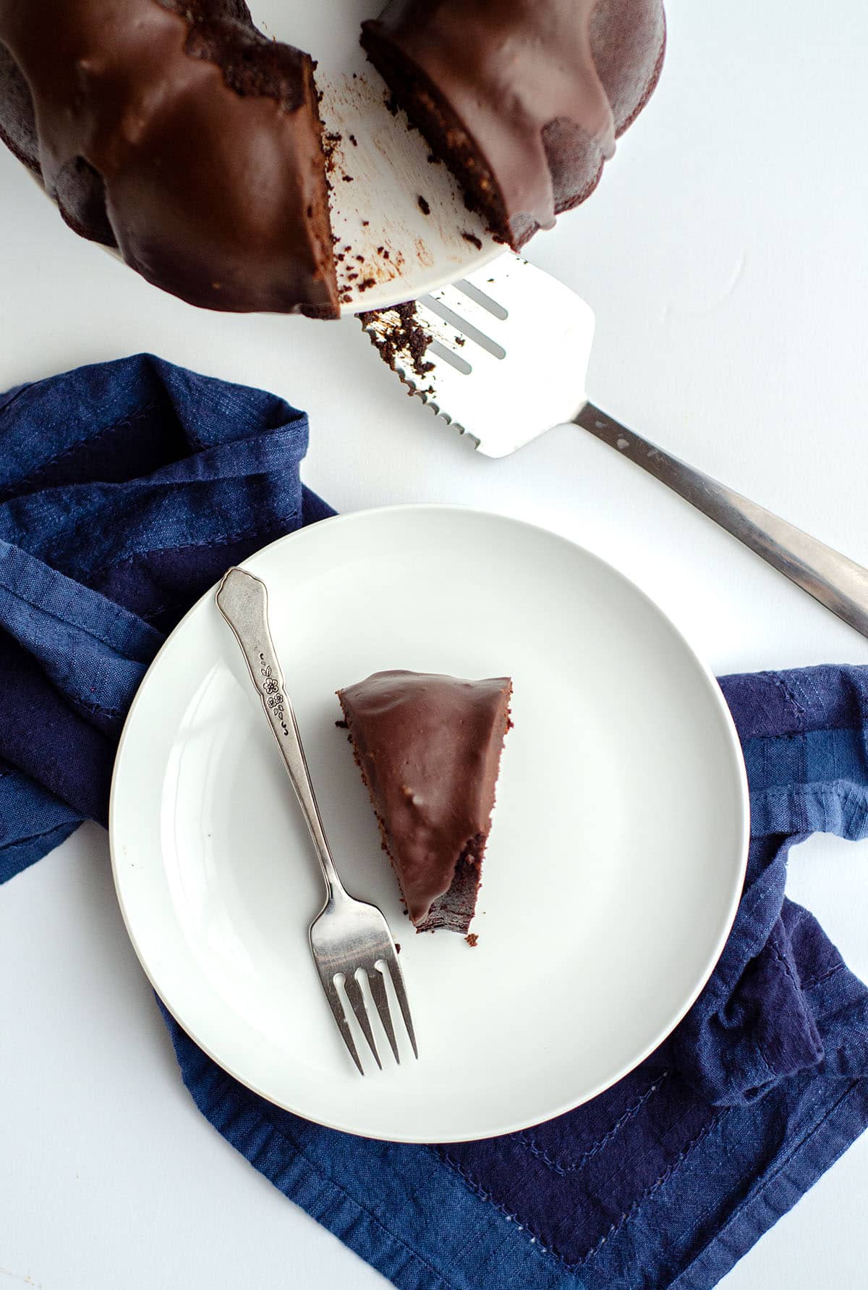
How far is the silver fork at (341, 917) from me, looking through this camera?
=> It's roughly 46.7 centimeters from the lens.
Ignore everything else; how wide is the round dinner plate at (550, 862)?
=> I'd put it at 22.5 centimeters.
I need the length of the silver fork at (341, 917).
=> Estimated 18.3 centimeters.
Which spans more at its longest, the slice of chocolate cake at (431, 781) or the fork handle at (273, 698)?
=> It's the fork handle.
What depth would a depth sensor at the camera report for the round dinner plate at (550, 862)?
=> The camera is 47.6 centimeters from the round dinner plate at (550, 862).
